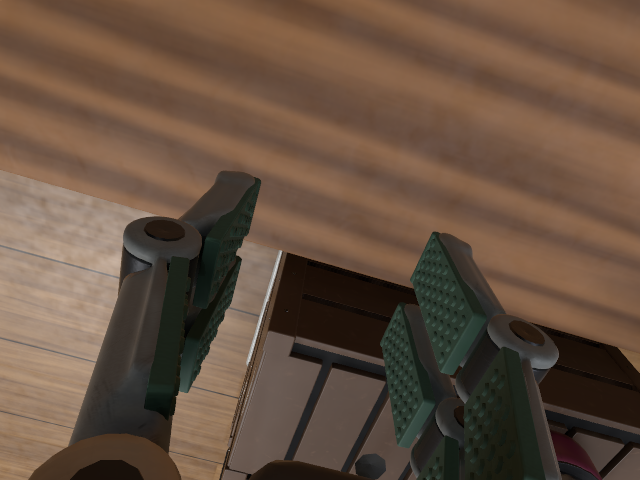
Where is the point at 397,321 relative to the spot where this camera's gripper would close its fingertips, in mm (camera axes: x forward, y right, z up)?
(16, 26, -12)

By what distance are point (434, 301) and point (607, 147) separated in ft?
1.104

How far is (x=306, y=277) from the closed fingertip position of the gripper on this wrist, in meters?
0.399

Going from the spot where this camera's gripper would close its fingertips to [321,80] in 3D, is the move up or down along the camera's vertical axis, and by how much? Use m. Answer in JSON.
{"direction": "up", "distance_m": 0.150}

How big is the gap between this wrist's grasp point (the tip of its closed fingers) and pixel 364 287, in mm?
425

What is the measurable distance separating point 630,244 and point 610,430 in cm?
22.6

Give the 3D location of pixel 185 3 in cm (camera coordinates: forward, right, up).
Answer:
(33.1, -10.5, 18.5)

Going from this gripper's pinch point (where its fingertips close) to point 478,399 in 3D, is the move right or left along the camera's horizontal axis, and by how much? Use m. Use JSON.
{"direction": "right", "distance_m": 0.033}

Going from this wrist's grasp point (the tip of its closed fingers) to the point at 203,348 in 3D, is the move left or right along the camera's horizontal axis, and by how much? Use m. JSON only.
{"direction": "left", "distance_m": 0.034}

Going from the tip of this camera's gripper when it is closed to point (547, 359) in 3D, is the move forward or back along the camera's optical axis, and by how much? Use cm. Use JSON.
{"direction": "back", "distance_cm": 4.3}

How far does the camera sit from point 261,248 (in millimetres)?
1364

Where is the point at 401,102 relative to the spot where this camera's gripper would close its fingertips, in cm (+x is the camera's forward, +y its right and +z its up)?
(22.1, 6.7, 13.3)

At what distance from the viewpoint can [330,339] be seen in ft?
1.452

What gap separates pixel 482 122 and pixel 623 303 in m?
0.251

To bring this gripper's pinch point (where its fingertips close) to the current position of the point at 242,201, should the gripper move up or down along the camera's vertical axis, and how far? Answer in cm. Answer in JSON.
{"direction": "up", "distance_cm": 2.8}

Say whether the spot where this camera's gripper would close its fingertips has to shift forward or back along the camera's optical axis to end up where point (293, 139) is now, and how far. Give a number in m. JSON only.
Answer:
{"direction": "forward", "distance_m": 0.240}

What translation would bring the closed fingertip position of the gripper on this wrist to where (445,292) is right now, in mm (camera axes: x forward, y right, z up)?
(-16, 34, 2)

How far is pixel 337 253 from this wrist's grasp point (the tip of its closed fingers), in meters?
0.290

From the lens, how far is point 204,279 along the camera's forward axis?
3.92 inches

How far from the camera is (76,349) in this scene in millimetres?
1600
